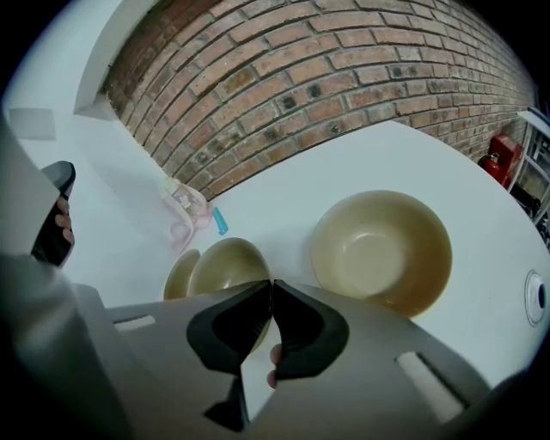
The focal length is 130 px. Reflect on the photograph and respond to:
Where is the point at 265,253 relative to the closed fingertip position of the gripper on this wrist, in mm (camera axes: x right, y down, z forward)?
(-7, 5, 94)

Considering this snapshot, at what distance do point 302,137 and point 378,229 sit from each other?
34.8 cm

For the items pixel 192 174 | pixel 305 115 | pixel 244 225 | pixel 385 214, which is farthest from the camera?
pixel 192 174

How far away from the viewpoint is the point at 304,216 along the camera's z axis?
21.1 centimetres

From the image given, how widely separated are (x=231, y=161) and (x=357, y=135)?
405 mm

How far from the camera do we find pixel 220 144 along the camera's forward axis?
36.5cm

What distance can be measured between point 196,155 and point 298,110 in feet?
1.176

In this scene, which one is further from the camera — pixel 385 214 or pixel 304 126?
pixel 304 126

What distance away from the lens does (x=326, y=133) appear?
1.108 ft

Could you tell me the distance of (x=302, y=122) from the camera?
12.60 inches

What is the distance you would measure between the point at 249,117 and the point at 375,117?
15.26 inches

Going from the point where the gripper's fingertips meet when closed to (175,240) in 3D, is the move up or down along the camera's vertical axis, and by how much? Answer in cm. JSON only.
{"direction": "down", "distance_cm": 3.0}

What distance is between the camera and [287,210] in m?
0.241

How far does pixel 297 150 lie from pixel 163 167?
1.682 ft

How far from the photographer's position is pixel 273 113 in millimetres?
306

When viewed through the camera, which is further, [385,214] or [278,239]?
[278,239]

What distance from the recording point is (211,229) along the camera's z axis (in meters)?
0.338

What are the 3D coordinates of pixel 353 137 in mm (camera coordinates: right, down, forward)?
(226, -227, 302)

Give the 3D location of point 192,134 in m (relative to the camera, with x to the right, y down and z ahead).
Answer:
(-0.260, -0.266, 0.334)

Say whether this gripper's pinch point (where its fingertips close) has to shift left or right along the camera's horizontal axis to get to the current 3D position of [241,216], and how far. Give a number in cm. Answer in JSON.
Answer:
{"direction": "left", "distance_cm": 7.3}

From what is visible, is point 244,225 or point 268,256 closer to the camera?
point 268,256

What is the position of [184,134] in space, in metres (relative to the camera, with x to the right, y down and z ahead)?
(-0.292, -0.271, 0.329)

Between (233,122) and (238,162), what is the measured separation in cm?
13.0

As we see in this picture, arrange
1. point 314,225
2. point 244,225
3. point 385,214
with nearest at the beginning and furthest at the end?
1. point 385,214
2. point 314,225
3. point 244,225

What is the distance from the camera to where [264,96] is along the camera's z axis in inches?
10.73

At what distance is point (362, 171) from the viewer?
0.696 feet

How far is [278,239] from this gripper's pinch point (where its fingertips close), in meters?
0.104
